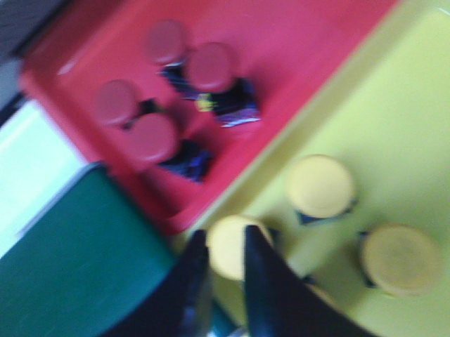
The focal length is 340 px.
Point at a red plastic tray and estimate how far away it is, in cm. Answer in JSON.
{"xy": [290, 43], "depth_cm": 31.5}
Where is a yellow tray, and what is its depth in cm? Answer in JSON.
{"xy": [378, 117], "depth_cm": 27.4}
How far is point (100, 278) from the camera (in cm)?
22.3
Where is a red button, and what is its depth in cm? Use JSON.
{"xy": [155, 142], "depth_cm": 23.3}
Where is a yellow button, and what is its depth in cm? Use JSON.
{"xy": [320, 189], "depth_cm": 19.7}
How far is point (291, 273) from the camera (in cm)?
8.4
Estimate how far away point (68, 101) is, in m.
0.35
